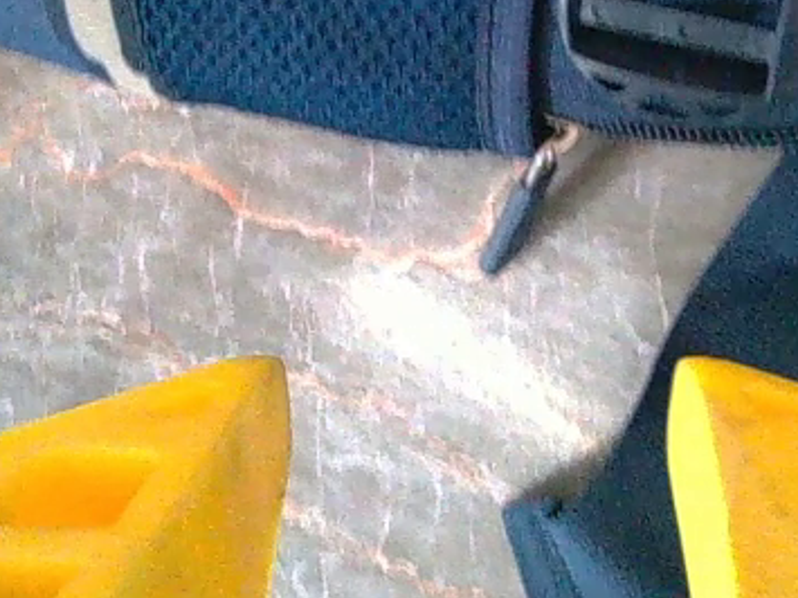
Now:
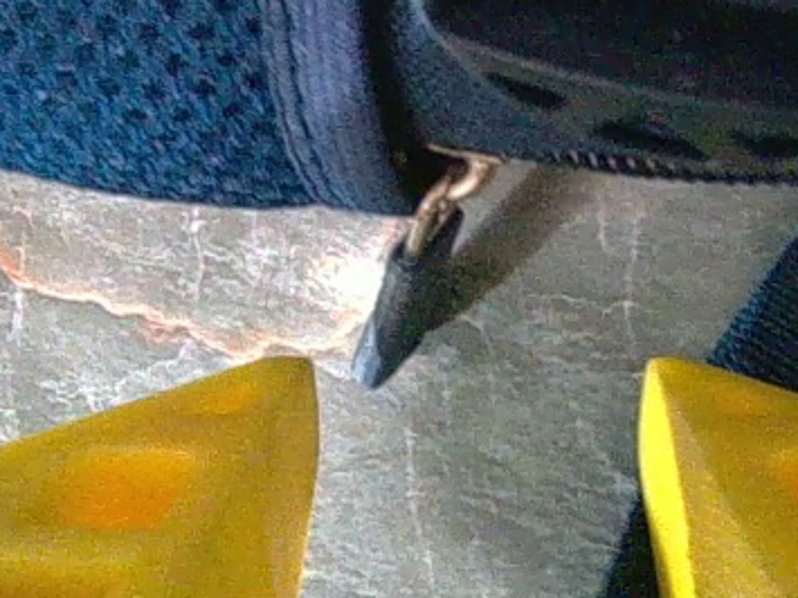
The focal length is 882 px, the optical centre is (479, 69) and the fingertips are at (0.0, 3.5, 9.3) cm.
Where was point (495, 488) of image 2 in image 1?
[560, 350]
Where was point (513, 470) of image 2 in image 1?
[573, 338]
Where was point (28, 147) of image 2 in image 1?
[331, 106]
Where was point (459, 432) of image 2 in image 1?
[540, 315]
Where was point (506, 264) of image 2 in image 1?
[576, 207]
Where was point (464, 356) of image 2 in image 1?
[546, 266]
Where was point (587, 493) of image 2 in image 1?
[619, 352]
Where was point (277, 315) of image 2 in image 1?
[424, 236]
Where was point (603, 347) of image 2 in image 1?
[635, 258]
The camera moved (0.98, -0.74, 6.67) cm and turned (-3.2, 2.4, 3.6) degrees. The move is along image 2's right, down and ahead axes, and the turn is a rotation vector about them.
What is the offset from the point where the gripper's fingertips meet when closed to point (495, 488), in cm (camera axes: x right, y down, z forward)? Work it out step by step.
Same point in image 1: (560, 350)
Lens distortion: small
Corrected for the turn = (560, 350) rotated by (3.2, -2.4, -3.6) degrees = (537, 291)
Disparity in y = 291 - 488 = -197 px
Pixels from centre = 291 - 69 = 222 px
Depth = (focal length * move down - pixels from centre * move ahead) / disparity = (882 * (-0.74) - 222 * 6.67) / (-197) = (-652.68 - 1480.74) / (-197) = -2133.42 / (-197) = 10.8 cm
Right of the camera = (x - centre x) * depth / focal length = (495 - 479) * 10.8 / 882 = 0.2 cm
Down from the camera = (y - centre y) * depth / focal length = (488 - 69) * 10.8 / 882 = 5.1 cm
From the fingertips = (right, down, depth) - fingertips = (0.2, 5.1, 10.8) - (0.0, 3.5, 9.3) = (0.2, 1.6, 1.5) cm
Between the fingers? no
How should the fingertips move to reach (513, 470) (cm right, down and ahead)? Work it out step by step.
Same point in image 1: (573, 338)
Lens distortion: small
Corrected for the turn = (573, 338) rotated by (3.2, -2.4, -3.6) degrees = (550, 279)
Disparity in y = 279 - 470 = -191 px
Pixels from centre = 279 - 69 = 210 px
Depth = (focal length * move down - pixels from centre * move ahead) / disparity = (882 * (-0.74) - 210 * 6.67) / (-191) = (-652.68 - 1400.7) / (-191) = -2053.38 / (-191) = 10.8 cm
Right of the camera = (x - centre x) * depth / focal length = (513 - 479) * 10.8 / 882 = 0.4 cm
Down from the camera = (y - centre y) * depth / focal length = (470 - 69) * 10.8 / 882 = 4.9 cm
From the fingertips = (right, down, depth) - fingertips = (0.4, 4.9, 10.8) - (0.0, 3.5, 9.3) = (0.4, 1.4, 1.5) cm
Between the fingers? no
